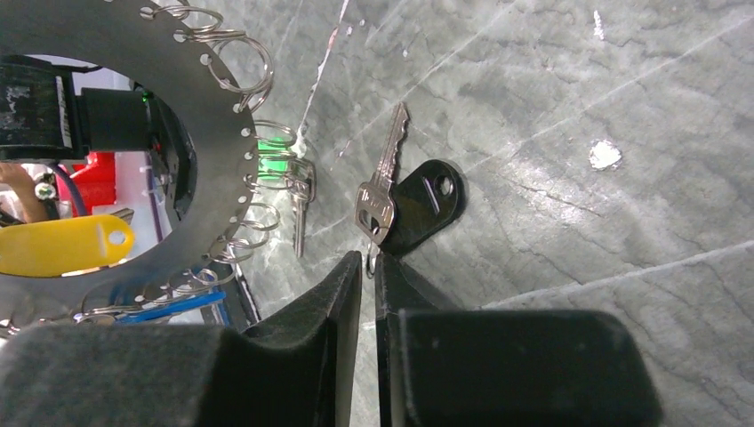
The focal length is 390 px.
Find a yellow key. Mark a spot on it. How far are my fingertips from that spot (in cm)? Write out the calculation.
Where the fingertips would meet: at (369, 260), depth: about 14.9 cm
Yellow key: at (51, 248), depth: about 15.3 cm
Forward = object depth - fingertip depth = 15.3 - 14.9 = 0.4 cm
Right of the fingertips: about -12.8 cm
Down from the fingertips: about -0.4 cm
Straight-line distance = sqrt(forward^2 + right^2 + down^2) = sqrt(0.4^2 + (-12.8)^2 + (-0.4)^2) = 12.8 cm
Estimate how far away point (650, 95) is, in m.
0.082
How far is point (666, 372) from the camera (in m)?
0.085
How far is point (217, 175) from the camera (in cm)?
17.0
